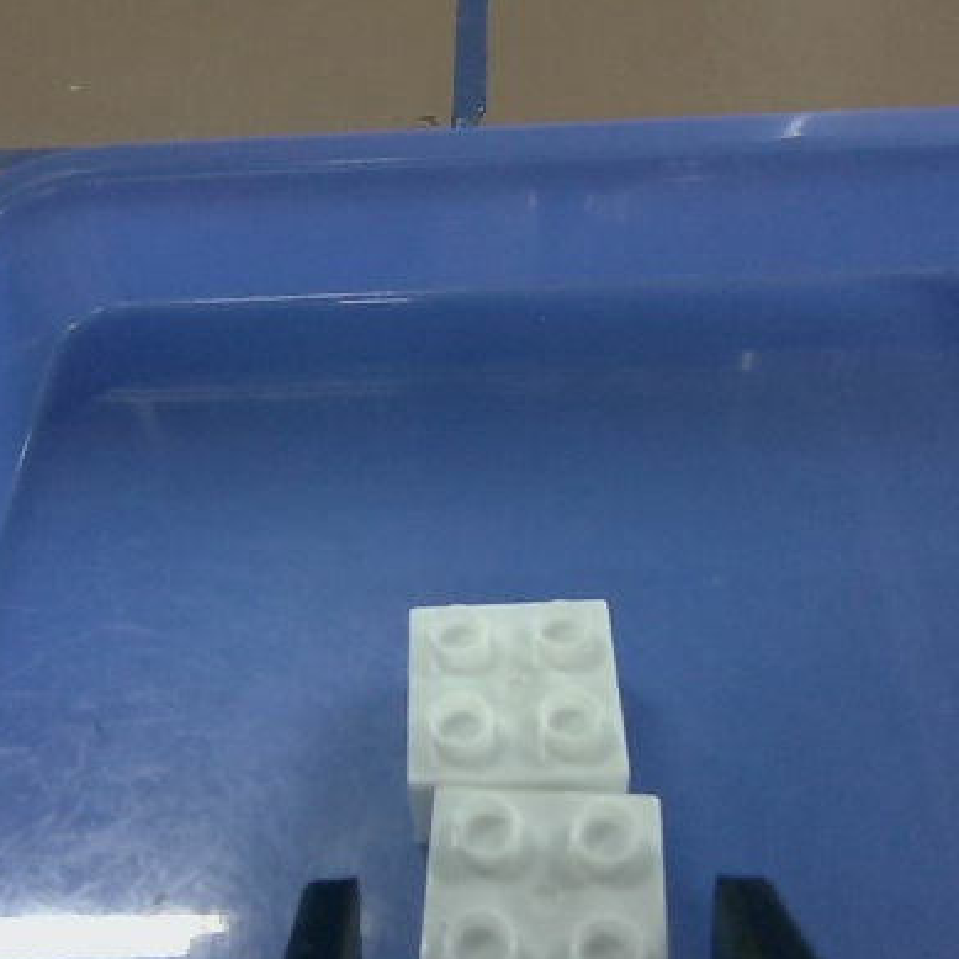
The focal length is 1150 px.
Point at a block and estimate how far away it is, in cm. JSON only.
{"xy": [541, 947], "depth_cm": 14.6}
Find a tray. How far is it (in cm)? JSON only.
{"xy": [859, 395], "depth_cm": 24.2}
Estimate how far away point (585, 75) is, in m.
0.341
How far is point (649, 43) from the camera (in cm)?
35.4
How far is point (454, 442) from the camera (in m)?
0.239
